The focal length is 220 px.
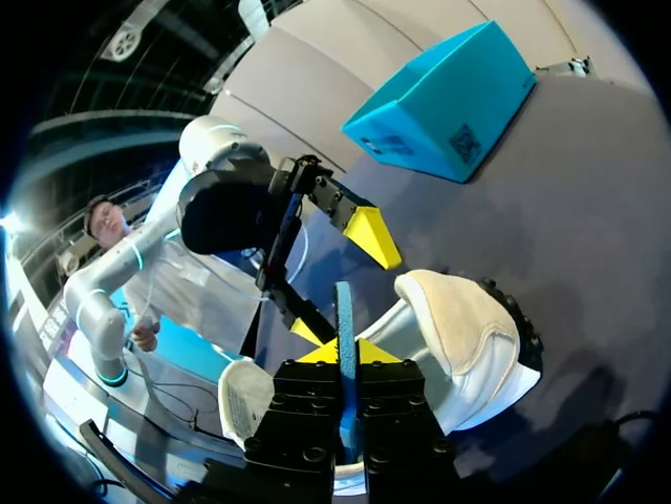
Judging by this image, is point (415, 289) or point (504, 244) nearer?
point (415, 289)

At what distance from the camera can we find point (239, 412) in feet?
0.299

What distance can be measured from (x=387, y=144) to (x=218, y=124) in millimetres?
284

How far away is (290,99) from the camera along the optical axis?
132.1cm

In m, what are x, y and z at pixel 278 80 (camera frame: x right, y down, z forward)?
(-0.547, -1.349, 1.206)

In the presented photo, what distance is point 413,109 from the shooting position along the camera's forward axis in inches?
7.86

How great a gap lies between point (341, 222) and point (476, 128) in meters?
0.243

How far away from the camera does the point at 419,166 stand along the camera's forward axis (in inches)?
13.39

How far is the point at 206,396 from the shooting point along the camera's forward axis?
1576 millimetres

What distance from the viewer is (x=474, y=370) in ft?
0.232

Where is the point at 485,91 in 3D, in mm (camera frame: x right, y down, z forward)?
(187, -229, 195)

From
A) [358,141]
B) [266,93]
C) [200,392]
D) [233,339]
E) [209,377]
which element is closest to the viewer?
[358,141]

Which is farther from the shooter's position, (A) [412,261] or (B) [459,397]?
(A) [412,261]

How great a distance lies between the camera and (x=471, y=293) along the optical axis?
8.5 cm

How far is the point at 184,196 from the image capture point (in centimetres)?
12.5

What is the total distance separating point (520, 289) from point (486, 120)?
23.2cm

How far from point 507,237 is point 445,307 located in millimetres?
157

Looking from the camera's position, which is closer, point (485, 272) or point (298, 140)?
point (485, 272)

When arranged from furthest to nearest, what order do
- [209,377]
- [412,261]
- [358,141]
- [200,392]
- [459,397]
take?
1. [209,377]
2. [200,392]
3. [358,141]
4. [412,261]
5. [459,397]

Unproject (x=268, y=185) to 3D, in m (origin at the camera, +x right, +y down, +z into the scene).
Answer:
(-0.066, -0.059, 0.165)

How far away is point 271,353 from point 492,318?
525mm

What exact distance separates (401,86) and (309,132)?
4.106ft

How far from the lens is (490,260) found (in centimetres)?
18.1
